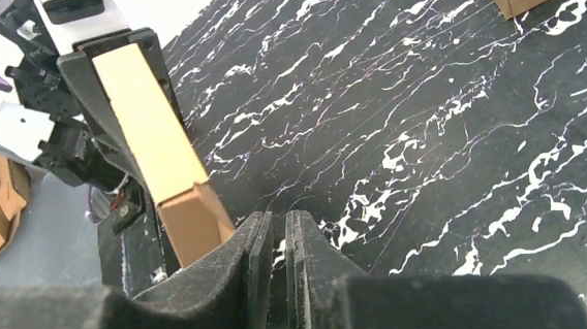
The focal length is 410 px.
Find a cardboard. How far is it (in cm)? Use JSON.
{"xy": [193, 216], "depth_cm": 22.4}
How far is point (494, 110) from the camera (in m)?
0.364
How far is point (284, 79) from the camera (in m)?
0.556
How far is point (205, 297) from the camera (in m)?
0.069
